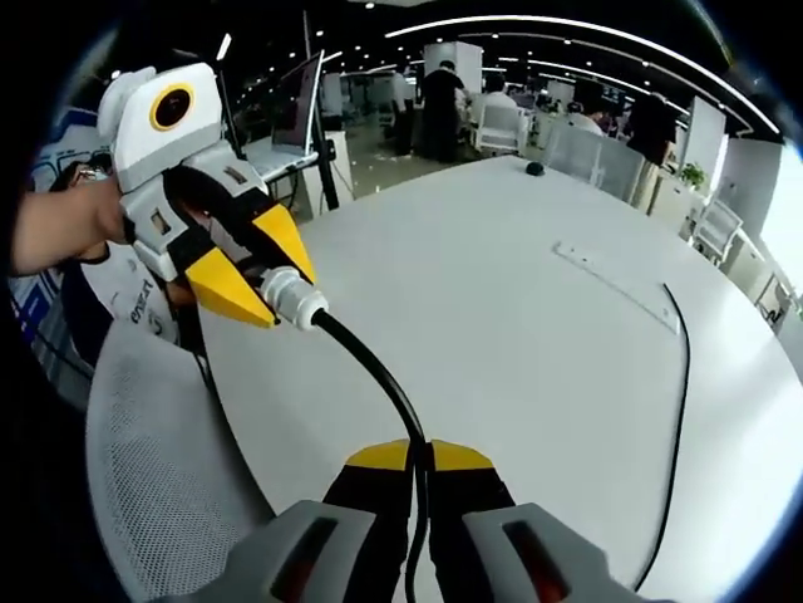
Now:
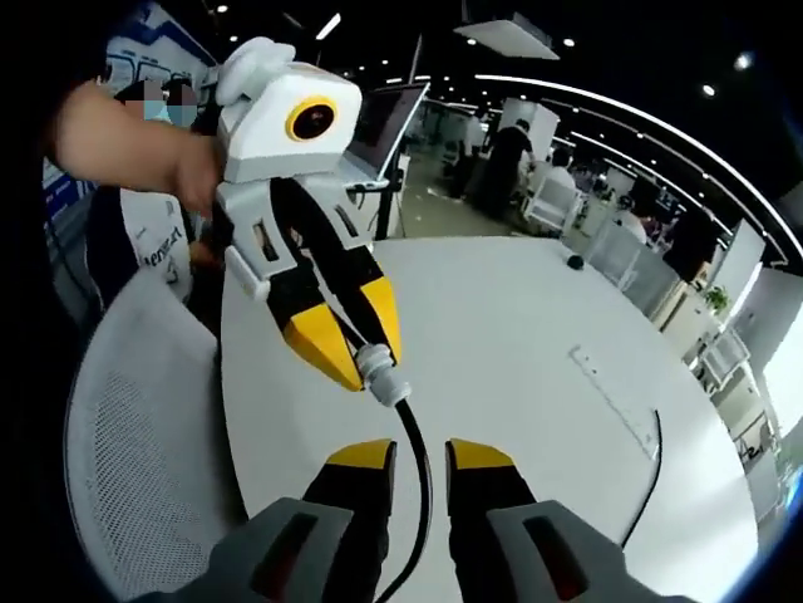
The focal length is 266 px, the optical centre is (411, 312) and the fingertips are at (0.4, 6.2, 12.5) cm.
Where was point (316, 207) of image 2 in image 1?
[205, 176]
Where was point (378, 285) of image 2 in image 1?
[271, 215]
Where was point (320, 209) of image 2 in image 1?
[209, 176]
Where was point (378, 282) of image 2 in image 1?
[270, 212]
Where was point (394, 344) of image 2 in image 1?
[303, 265]
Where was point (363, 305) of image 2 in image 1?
[260, 239]
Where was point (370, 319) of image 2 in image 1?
[270, 248]
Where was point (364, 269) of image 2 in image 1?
[255, 206]
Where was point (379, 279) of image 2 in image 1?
[271, 209]
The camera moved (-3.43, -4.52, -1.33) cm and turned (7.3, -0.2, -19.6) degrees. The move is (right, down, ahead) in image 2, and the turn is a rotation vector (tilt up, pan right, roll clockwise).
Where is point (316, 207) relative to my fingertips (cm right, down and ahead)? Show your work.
Same point in image 1: (205, 176)
Lens distortion: too large to triangulate
Depth ≈ 13.8 cm
Right of the camera ≈ -5.5 cm
Down from the camera ≈ -6.0 cm
From the fingertips = (right, down, depth) − fingertips = (-5.5, -6.0, 13.8) − (0.4, 6.2, 12.5) = (-5.9, -12.2, 1.3) cm
If I closed now, would that point be between the fingertips? no
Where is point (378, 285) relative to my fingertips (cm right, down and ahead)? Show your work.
Same point in image 1: (271, 215)
Lens distortion: too large to triangulate
Depth ≈ 14.1 cm
Right of the camera = (x − centre x) × depth ÷ focal length = (378 − 411) × 14.1 ÷ 266 = -1.7 cm
Down from the camera = (y − centre y) × depth ÷ focal length = (285 − 312) × 14.1 ÷ 266 = -1.4 cm
From the fingertips = (right, down, depth) − fingertips = (-1.7, -1.4, 14.1) − (0.4, 6.2, 12.5) = (-2.1, -7.6, 1.6) cm
If I closed now, would that point be between the fingertips? no
